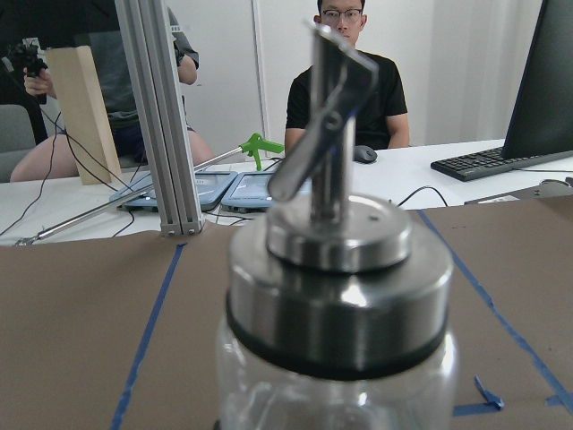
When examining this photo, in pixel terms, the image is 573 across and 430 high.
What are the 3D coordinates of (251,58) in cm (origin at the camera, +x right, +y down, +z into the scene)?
(-21.1, -89.9, 240.1)

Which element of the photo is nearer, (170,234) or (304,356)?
(304,356)

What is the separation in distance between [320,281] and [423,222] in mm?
533

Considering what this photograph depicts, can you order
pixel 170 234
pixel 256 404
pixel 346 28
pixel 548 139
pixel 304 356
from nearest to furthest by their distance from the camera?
1. pixel 304 356
2. pixel 256 404
3. pixel 170 234
4. pixel 548 139
5. pixel 346 28

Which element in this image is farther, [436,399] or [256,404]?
[436,399]

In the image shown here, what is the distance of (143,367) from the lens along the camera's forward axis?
1.411 ft

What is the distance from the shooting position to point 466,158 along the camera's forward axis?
46.95 inches

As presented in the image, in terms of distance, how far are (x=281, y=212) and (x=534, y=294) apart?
1.377ft

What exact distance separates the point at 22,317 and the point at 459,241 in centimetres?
60.5

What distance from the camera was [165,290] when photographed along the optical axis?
556mm

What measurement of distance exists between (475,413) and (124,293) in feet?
1.43

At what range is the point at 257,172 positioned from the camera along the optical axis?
3.874 feet

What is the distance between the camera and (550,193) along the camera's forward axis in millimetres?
826

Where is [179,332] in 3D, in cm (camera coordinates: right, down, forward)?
(-12.4, 13.7, 47.6)

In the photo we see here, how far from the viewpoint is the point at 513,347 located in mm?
416

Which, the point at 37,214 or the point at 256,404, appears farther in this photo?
the point at 37,214

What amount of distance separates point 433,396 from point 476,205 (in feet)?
1.84

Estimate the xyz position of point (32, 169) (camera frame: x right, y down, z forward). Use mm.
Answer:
(-869, -150, 1408)

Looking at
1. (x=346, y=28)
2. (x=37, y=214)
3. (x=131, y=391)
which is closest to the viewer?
(x=131, y=391)

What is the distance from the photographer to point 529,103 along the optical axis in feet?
2.48

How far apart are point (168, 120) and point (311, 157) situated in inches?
18.80

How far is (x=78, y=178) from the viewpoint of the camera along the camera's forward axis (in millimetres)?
1349

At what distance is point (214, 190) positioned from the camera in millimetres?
1081
